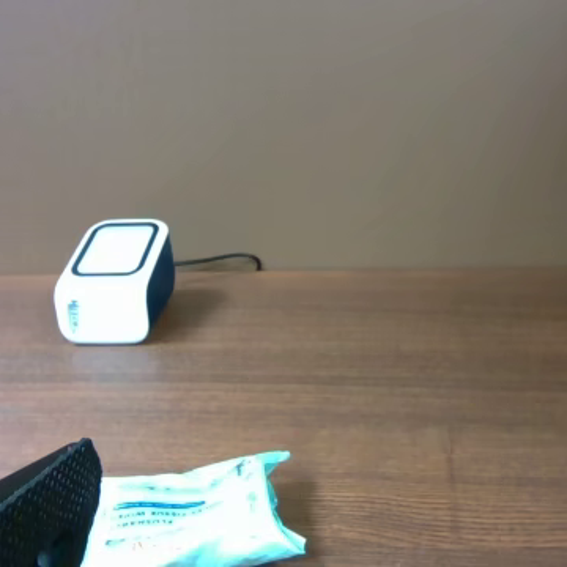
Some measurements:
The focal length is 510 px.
Looking at the gripper, is the wipes pack off to its left or its right?
=> Left.
Which one, up or down in the camera frame, makes the tool point straight at the wipes pack?
=> Down.
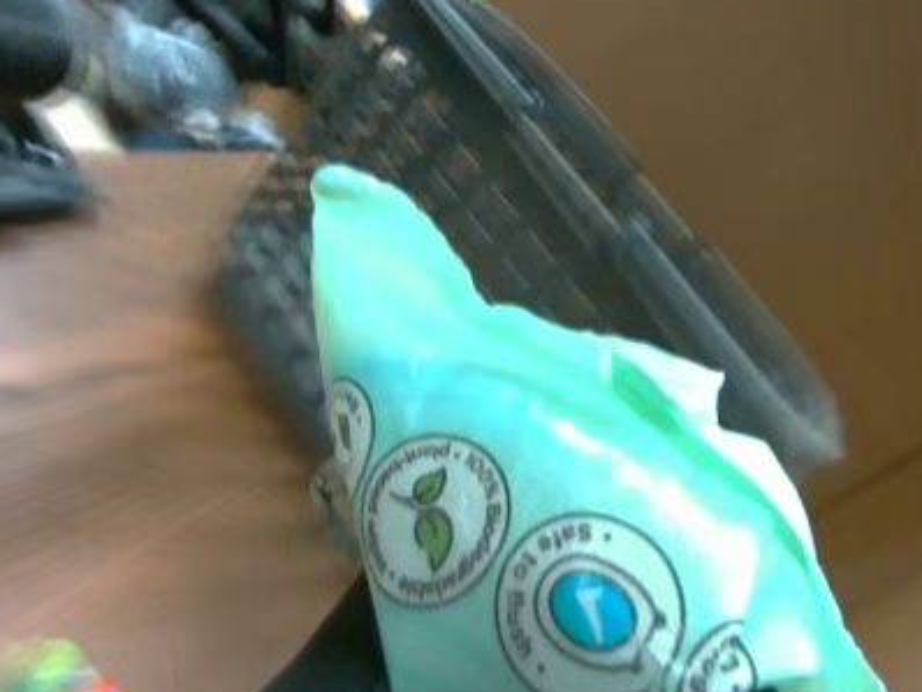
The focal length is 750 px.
Looking at the gripper, is the mint-green pouch off to its left or its right?
=> Right.
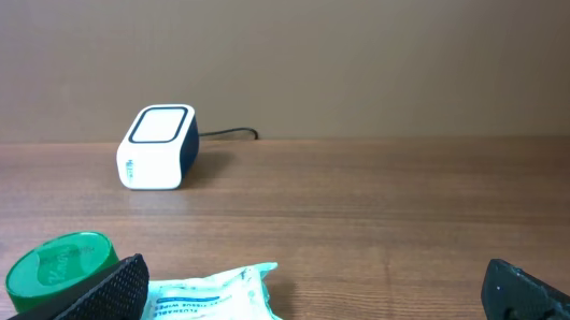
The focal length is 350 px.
Looking at the gripper, is the wipes pack off to its left or its right?
=> Left.
